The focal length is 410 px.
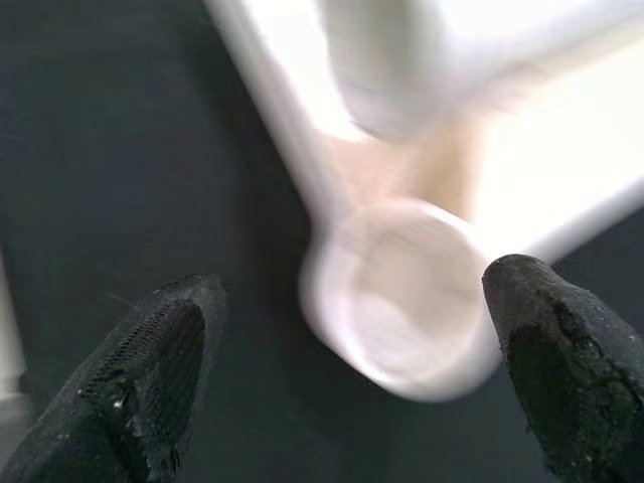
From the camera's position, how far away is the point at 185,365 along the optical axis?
7.7cm

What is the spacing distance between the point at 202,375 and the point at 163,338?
0.023 m

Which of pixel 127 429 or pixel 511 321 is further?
pixel 511 321

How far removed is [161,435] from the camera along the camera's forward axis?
68mm

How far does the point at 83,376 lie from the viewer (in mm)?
63

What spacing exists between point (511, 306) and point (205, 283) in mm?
65

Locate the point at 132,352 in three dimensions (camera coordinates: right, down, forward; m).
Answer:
(-0.031, 0.019, 0.066)

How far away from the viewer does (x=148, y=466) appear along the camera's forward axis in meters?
0.066

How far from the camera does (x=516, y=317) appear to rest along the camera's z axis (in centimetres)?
8.3

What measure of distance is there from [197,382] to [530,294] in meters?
0.069

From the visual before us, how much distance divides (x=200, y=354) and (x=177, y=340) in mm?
13

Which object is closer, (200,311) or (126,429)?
(126,429)

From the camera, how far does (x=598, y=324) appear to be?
6.6 cm

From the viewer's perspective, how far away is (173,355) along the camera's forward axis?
72 millimetres

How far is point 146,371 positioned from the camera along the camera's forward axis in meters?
0.063

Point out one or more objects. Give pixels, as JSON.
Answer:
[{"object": "socket", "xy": [409, 301]}]

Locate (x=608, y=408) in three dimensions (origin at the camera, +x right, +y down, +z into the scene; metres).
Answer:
(0.042, 0.025, 0.060)
